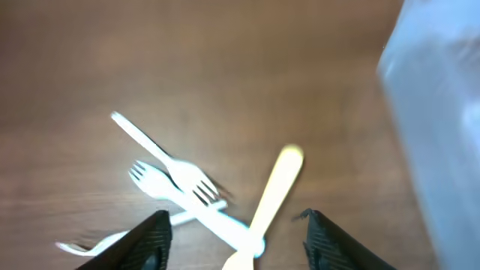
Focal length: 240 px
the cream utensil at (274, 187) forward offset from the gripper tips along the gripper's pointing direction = 116 millimeters.
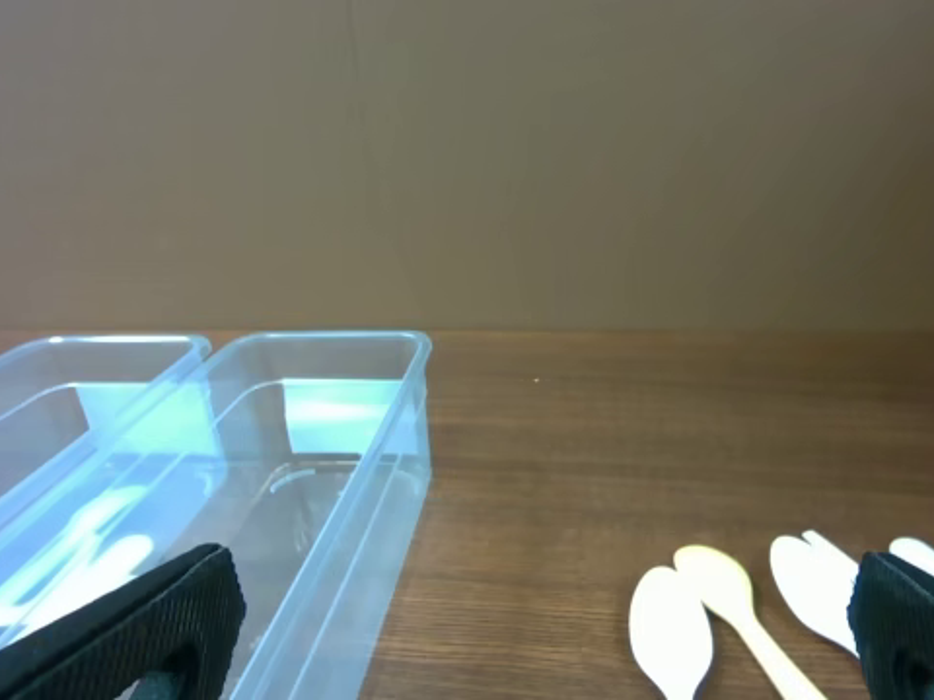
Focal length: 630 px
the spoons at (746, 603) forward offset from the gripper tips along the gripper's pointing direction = 158 millimeters.
